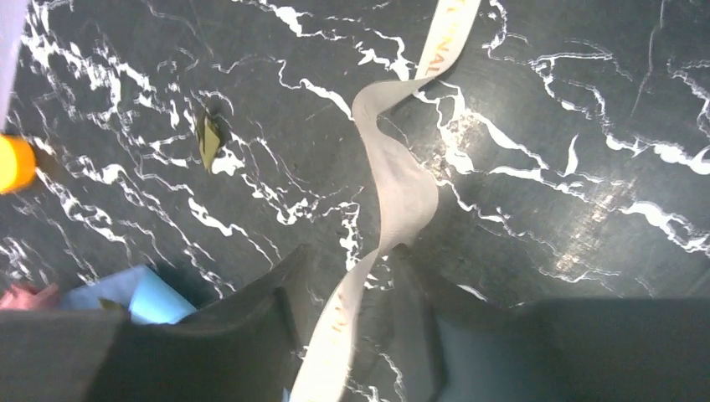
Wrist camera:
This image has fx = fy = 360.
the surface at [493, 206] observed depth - 23.2 cm
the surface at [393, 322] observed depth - 26.6 cm
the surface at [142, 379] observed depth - 4.7 cm
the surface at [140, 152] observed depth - 34.0 cm
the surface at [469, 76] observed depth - 22.8 cm
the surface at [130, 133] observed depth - 34.2 cm
